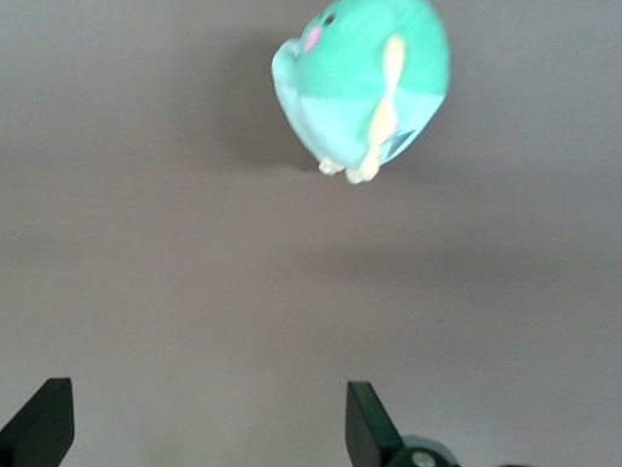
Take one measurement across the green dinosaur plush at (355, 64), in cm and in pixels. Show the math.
Physical span ~ 10.8 cm
Opposite edges: (317, 17), (415, 136)
Span in pixels = sqrt((415 - 317)**2 + (136 - 17)**2) = 154 px
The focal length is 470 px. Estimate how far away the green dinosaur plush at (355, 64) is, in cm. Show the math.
Depth = focal length * physical span / span in pixels = 470 * 10.8 / 154 = 33.0 cm
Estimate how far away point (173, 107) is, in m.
0.471
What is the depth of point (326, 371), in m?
0.563
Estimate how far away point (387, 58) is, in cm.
29.4
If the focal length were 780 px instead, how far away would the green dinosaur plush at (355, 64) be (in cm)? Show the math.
Depth = focal length * physical span / span in pixels = 780 * 10.8 / 154 = 54.7 cm
